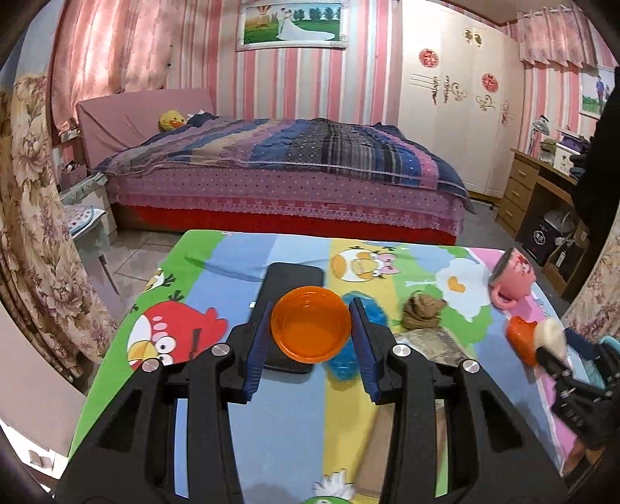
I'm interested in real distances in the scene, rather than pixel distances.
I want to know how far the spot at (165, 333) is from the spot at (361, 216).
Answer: About 946 millimeters apart.
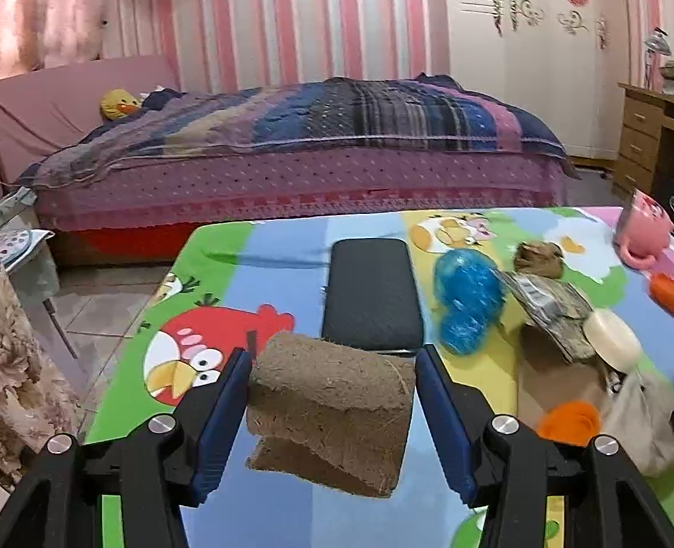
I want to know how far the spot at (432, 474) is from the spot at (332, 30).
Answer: About 3055 millimeters apart.
